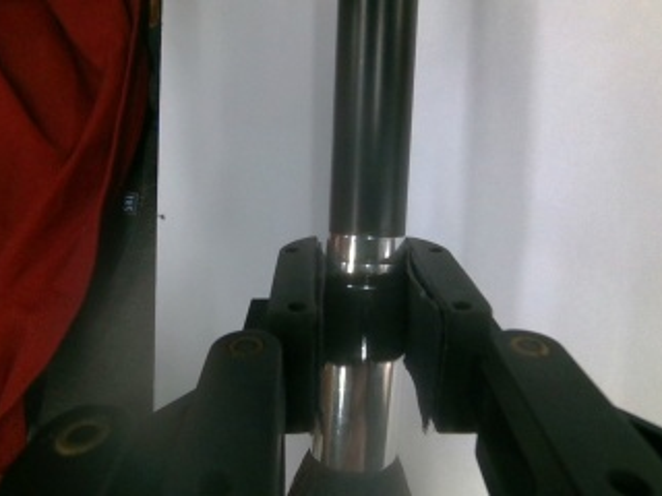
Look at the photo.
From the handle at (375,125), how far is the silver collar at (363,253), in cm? approximately 2.2 cm
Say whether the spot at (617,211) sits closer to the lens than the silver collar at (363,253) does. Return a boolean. false
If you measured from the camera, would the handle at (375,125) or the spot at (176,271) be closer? the handle at (375,125)
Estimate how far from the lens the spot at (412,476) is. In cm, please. approximately 16.2 cm
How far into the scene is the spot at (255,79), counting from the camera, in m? approximately 0.158 m
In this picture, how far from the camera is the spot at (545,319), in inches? approximately 5.9 in
